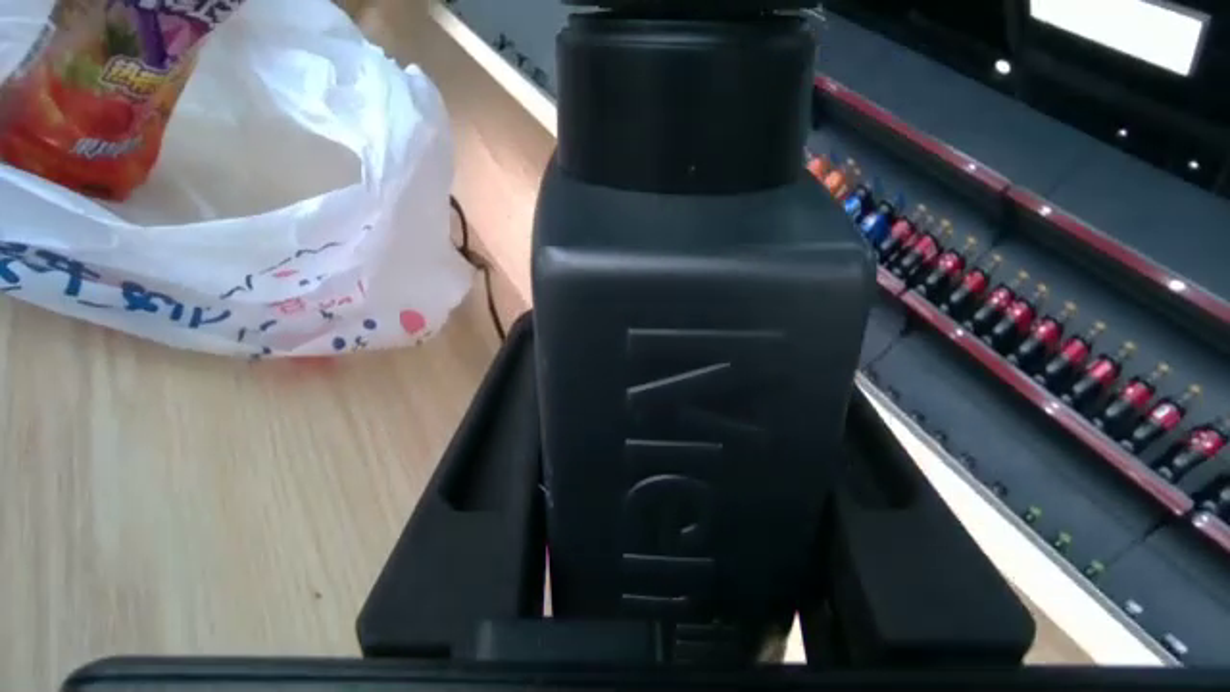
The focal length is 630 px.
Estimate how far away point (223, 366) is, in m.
0.297
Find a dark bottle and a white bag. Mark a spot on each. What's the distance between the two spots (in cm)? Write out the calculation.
Dark bottle: pixel (706, 270), depth ≈ 6.3 cm
White bag: pixel (275, 252), depth ≈ 26.3 cm
Difference in the image plane ≈ 15.5 cm
Depth difference = 26.3 − 6.3 = 20.0 cm
Total distance = √(difference in the image plane² + depth difference²) = √(15.5² + 20.0²) = 25.3 cm
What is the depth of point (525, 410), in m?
0.096
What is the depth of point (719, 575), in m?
0.083
